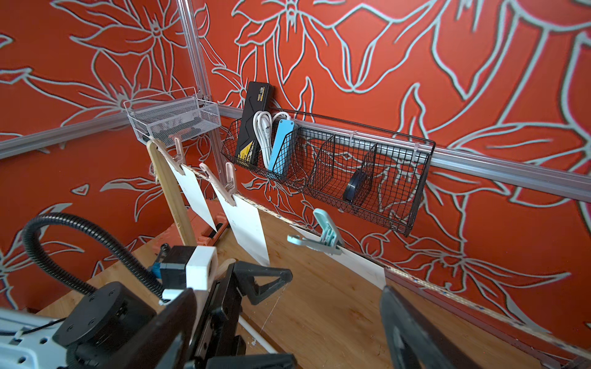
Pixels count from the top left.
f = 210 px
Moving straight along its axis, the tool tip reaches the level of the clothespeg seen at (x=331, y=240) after 8 centimeters.
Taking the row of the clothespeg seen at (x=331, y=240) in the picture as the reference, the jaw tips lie below it.
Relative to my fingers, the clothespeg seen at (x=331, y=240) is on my right.
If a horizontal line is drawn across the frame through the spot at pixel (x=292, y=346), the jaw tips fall above it.
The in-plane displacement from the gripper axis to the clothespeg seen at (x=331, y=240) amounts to 4 centimeters right and 4 centimeters down.
